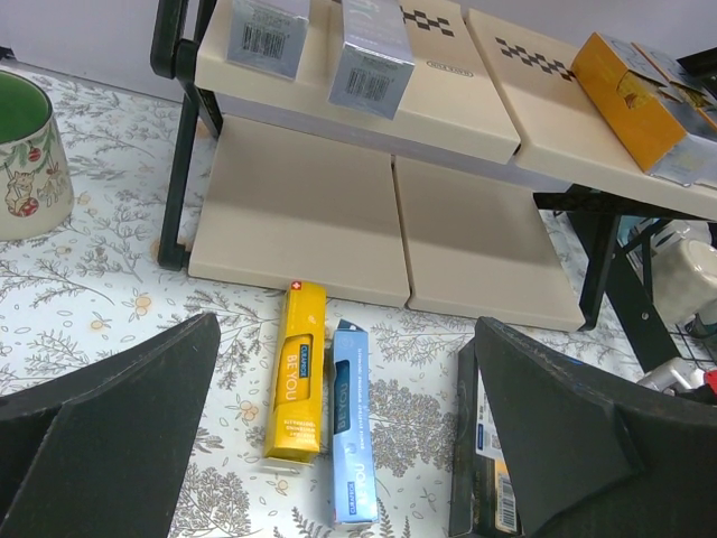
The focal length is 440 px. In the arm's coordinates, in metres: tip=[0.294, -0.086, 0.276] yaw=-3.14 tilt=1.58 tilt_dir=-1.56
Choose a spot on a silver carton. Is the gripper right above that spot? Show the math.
Silver carton: at (267, 36)
Where the gripper would land: (238, 499)
Gap right in the picture ≈ -0.053 m, ignoring height (the point only appears right of the landing spot because of the viewpoint)
Gap up in the picture ≈ 0.182 m
Picture right, in the arm's axes = (cos(yaw), sin(yaw)) = (cos(-3.14), sin(-3.14)) = (-1.000, -0.002)
Picture up, in the arm's axes = (-sin(yaw), cos(yaw)) = (0.002, -1.000)
Move = gap right × picture right + gap up × picture up = -0.053 × (-1.000, -0.002) + 0.182 × (0.002, -1.000) = (0.053, -0.182) m
Goal = tip + move = (0.294, -0.086) + (0.053, -0.182) = (0.347, -0.268) m
Length of the move = √(0.053² + (-0.182)²) = 0.190 m
Lined up (within 0.02 m)? 0.190 ≥ 0.02, so no
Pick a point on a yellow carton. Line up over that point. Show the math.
Yellow carton: at (295, 419)
Where the gripper would land: (238, 499)
Gap right in the picture ≈ 0.030 m
Gap up in the picture ≈ 0.054 m
Picture right, in the arm's axes = (cos(yaw), sin(yaw)) = (cos(-3.14), sin(-3.14)) = (-1.000, -0.002)
Picture up, in the arm's axes = (-sin(yaw), cos(yaw)) = (0.002, -1.000)
Move = gap right × picture right + gap up × picture up = 0.030 × (-1.000, -0.002) + 0.054 × (0.002, -1.000) = (-0.030, -0.054) m
Goal = tip + move = (0.294, -0.086) + (-0.030, -0.054) = (0.264, -0.140) m
Length of the move = √((-0.030)² + (-0.054)²) = 0.062 m
Lined up already (within 0.02 m)? 0.062 ≥ 0.02, so no
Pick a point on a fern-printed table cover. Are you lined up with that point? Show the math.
Fern-printed table cover: at (85, 294)
Where the gripper would land: (238, 499)
Gap right in the picture ≈ -0.165 m
Gap up in the picture ≈ 0.154 m
Picture right, in the arm's axes = (cos(yaw), sin(yaw)) = (cos(-3.14), sin(-3.14)) = (-1.000, -0.002)
Picture up, in the arm's axes = (-sin(yaw), cos(yaw)) = (0.002, -1.000)
Move = gap right × picture right + gap up × picture up = -0.165 × (-1.000, -0.002) + 0.154 × (0.002, -1.000) = (0.165, -0.154) m
Goal = tip + move = (0.294, -0.086) + (0.165, -0.154) = (0.459, -0.240) m
Length of the move = √(0.165² + (-0.154)²) = 0.226 m
Lined up (within 0.02 m)? 0.226 ≥ 0.02, so no
